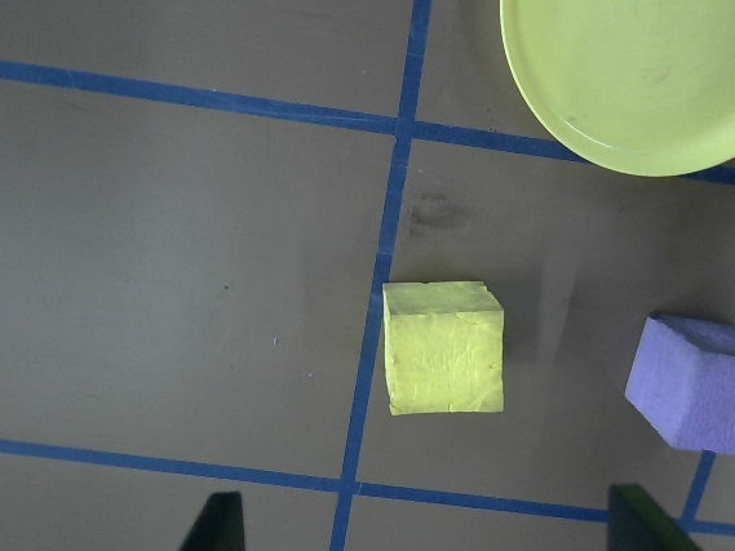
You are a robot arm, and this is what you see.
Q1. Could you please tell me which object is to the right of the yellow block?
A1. The purple block is to the right of the yellow block.

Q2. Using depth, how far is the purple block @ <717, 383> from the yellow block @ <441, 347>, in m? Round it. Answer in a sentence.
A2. It comes to 0.15 m.

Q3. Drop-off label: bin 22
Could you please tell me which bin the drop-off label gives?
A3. The drop-off label gives bin 22.

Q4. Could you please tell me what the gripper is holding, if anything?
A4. The gripper isn't holding anything.

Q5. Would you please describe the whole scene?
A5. A dark grey surface is marked with a grid of blue lines. A yellow block sits near the middle, with a purple block at the right edge and part of a yellow-green plate at the top right. The dark tips of a gripper show along the bottom edge.

